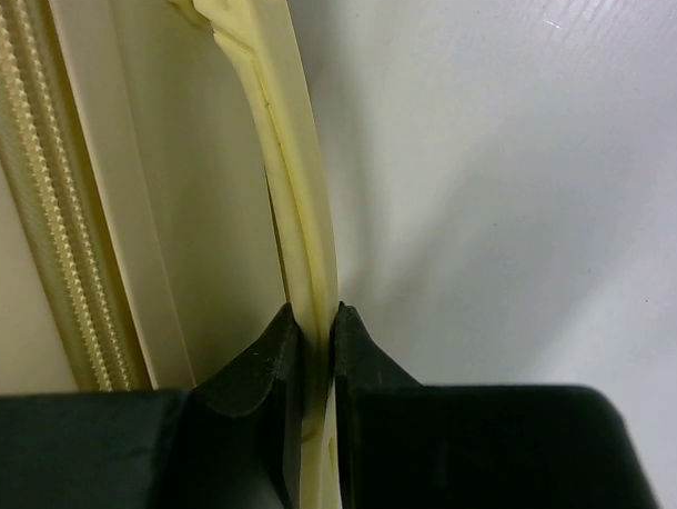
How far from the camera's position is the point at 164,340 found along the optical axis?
0.12 m

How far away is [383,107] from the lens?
0.531 feet

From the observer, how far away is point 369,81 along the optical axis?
0.16m

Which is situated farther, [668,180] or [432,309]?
[432,309]

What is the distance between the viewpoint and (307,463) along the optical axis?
11.5cm

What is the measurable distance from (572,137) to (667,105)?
26 mm

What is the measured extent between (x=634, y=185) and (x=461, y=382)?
103 millimetres

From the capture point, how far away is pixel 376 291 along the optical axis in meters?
0.19

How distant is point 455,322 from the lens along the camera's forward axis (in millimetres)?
179

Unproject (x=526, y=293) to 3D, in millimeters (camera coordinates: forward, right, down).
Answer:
(162, 72, 15)

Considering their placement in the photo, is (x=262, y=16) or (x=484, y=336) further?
(x=484, y=336)

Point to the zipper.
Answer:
(50, 215)

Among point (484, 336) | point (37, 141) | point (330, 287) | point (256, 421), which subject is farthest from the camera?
point (484, 336)

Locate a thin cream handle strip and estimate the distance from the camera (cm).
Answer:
(300, 181), 11.7 cm

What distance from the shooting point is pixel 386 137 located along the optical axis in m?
0.17

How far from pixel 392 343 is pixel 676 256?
0.365 feet

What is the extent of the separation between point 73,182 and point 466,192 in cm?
12.5

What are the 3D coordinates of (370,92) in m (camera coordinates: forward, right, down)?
(0.162, 0.012, -0.061)

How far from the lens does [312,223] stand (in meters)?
0.12
